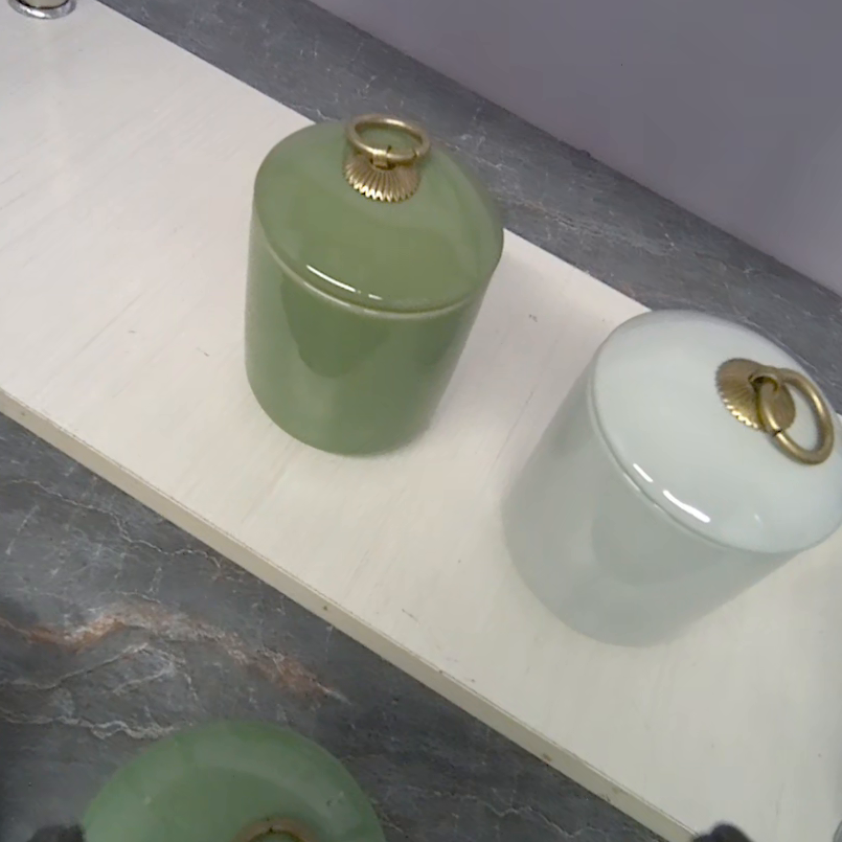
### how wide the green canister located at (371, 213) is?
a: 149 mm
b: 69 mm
b

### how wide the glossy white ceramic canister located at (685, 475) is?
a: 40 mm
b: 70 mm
b

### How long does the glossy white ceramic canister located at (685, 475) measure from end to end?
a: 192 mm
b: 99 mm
b

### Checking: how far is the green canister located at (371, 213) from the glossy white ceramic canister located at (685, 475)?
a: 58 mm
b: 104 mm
b

